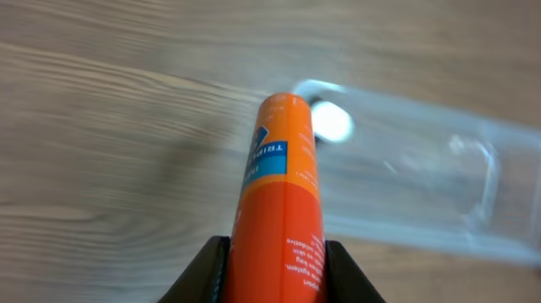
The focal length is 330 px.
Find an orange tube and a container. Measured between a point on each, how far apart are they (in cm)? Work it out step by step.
Orange tube: pixel (275, 283), depth ≈ 7.0 cm
Container: pixel (448, 181), depth ≈ 42.5 cm
Gap across the image ≈ 22.9 cm
Depth gap = 42.5 − 7.0 = 35.5 cm
Distance = √(gap across the image² + depth gap²) = √(22.9² + 35.5²) = 42.2 cm
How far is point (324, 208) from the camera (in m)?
0.397
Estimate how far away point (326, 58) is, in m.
0.392
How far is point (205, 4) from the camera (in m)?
0.367
